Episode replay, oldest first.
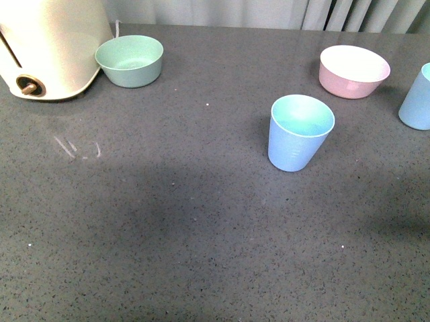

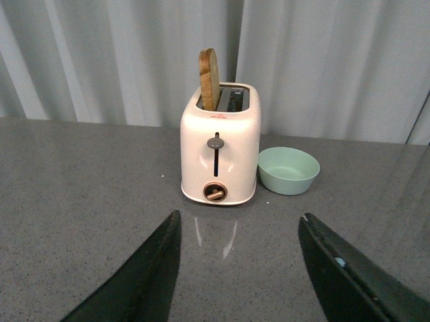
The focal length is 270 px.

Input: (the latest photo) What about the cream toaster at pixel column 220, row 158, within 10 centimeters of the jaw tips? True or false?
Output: false
